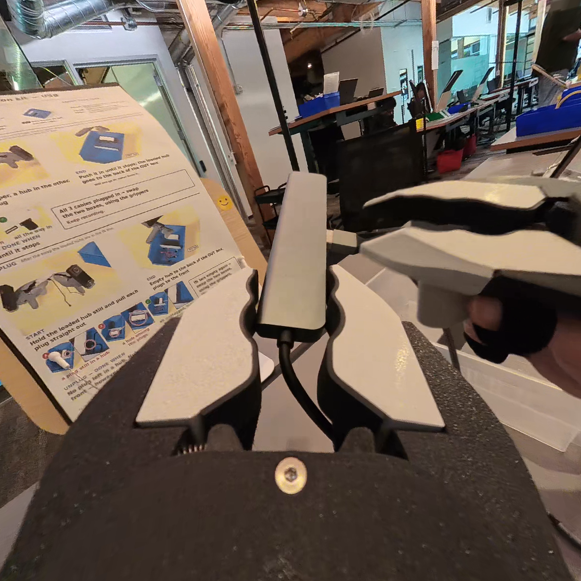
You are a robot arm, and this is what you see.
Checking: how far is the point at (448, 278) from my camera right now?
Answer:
The depth is 11.6 centimetres.
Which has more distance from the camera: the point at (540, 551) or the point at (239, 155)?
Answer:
My answer is the point at (239, 155).
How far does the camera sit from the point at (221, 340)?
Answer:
It's 8.4 centimetres away.
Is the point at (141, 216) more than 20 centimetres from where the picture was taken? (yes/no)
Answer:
yes
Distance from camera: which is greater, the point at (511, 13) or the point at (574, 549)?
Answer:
The point at (511, 13).
